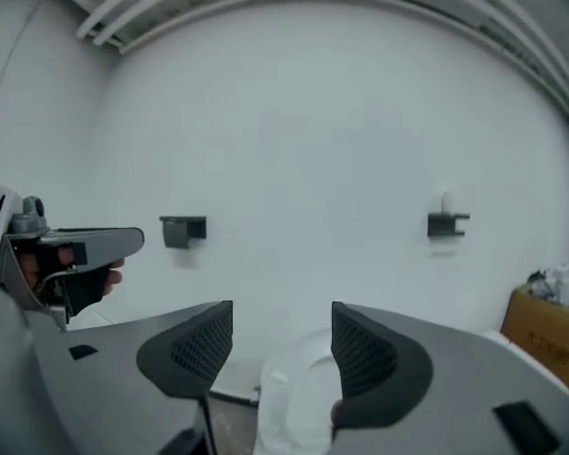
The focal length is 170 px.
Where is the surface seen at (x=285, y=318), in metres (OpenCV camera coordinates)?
(0.005, 0.381, 0.655)

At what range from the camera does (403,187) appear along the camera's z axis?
603mm

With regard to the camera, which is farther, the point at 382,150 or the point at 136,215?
the point at 136,215

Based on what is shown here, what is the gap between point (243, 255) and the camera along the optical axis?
66.8 cm

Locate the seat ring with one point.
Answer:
[294, 401]

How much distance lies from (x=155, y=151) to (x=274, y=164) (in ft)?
2.120

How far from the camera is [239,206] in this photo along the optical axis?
0.664 meters

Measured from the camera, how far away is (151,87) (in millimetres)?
673

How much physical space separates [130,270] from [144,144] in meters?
0.709

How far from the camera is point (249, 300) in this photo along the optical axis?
2.188 ft

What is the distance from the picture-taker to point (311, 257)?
2.117 ft

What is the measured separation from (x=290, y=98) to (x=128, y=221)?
103.9cm

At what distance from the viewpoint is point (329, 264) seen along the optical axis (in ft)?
2.100

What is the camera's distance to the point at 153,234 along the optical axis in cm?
70.5

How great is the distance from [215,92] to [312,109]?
485 millimetres

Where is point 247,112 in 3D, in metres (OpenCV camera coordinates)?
(-0.162, -0.506, 0.639)
